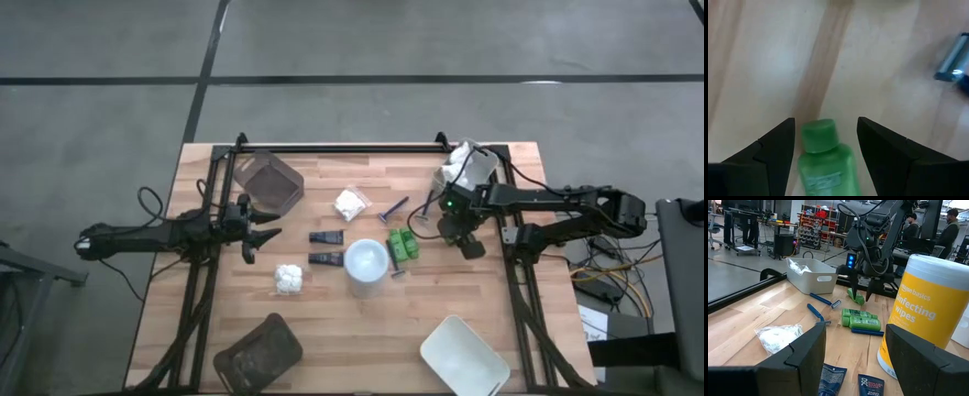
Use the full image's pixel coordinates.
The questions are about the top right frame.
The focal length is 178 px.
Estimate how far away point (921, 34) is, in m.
0.126
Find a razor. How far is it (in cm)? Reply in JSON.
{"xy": [961, 73], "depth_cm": 11.0}
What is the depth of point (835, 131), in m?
0.114
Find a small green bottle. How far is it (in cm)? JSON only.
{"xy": [823, 158], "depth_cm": 10.7}
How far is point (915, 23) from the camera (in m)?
0.126
